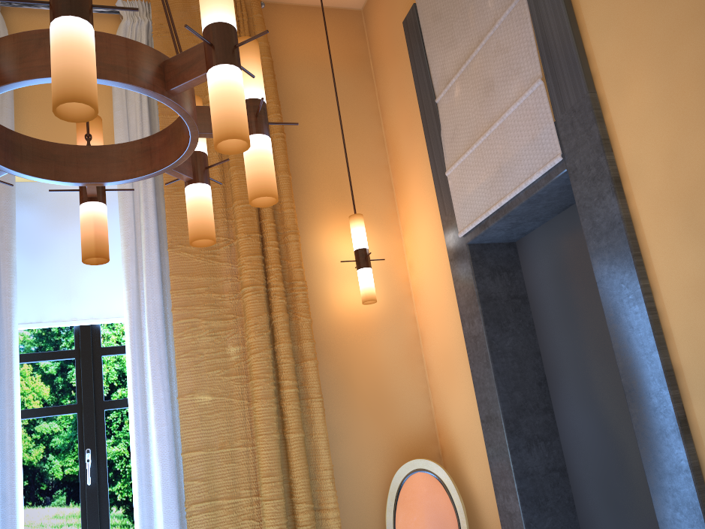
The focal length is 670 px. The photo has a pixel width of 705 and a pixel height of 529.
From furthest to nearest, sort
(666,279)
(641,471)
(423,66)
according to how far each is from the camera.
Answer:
1. (423,66)
2. (641,471)
3. (666,279)

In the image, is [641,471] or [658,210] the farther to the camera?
[641,471]

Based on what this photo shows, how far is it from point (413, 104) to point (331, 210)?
0.81 metres

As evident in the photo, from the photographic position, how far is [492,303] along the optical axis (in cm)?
334

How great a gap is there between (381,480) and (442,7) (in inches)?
102

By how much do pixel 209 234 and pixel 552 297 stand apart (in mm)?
1800

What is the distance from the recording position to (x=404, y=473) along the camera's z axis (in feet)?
11.9

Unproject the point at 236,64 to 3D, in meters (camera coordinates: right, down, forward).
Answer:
(-0.28, -0.48, 1.62)

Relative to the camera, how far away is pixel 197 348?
3.47 meters

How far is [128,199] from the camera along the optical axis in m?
3.65

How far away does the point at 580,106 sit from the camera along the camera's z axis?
2545mm

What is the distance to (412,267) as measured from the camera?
412cm

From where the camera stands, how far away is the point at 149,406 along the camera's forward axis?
3.35 m

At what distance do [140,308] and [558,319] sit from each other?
2134 mm

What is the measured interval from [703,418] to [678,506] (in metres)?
0.31

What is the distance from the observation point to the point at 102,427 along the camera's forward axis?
3.58 meters

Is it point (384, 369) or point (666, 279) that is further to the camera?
point (384, 369)

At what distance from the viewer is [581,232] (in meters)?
3.01

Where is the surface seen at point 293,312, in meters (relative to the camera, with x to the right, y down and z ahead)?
(-0.33, 0.27, 3.69)

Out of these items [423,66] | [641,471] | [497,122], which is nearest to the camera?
[641,471]

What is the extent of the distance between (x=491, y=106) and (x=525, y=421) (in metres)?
1.50

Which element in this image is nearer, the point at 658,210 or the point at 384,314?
the point at 658,210

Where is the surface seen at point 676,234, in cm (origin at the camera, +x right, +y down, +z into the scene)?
(106, -10, 219)
